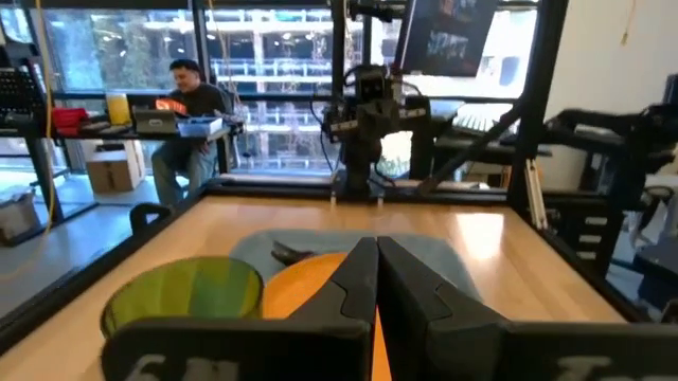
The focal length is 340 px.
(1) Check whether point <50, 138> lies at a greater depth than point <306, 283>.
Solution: yes
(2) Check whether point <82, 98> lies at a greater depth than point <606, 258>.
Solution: yes
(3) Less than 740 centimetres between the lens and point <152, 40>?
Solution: yes
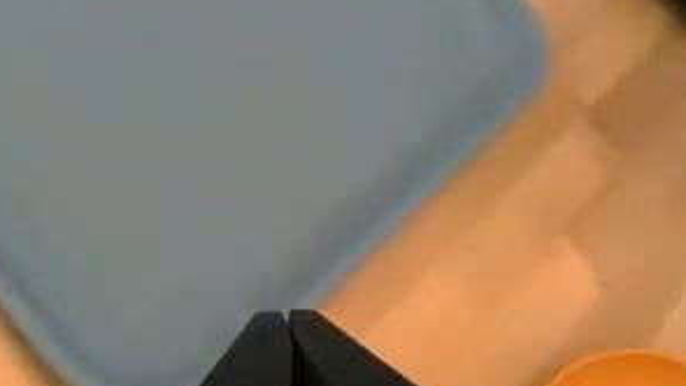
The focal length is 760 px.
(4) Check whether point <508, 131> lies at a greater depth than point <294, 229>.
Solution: yes
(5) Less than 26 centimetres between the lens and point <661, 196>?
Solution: no
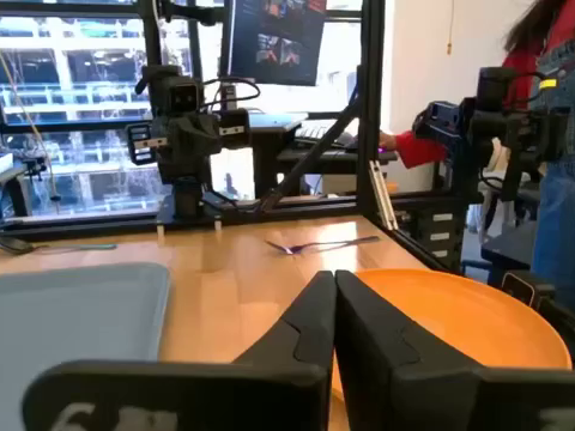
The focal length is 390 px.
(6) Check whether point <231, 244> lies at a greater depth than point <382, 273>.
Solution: yes
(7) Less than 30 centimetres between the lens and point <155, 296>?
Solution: no
